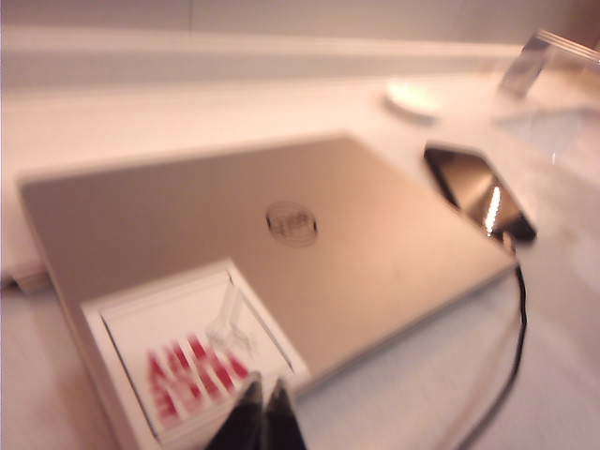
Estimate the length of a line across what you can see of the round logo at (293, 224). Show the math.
Actual span ~ 3.9 cm
Edge pixels: (267, 224), (315, 224)
Span in the image = 315 - 267 = 48 px
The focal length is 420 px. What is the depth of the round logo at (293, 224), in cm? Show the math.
Distance from the camera = focal length * actual span / span in the image = 420 * 3.9 / 48 = 34.1 cm
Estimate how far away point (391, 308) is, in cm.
28.5
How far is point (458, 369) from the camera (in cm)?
28.5
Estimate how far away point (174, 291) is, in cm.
25.5
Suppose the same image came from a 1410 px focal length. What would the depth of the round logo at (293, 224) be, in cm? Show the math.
Distance from the camera = focal length * actual span / span in the image = 1410 * 3.9 / 48 = 114.6 cm
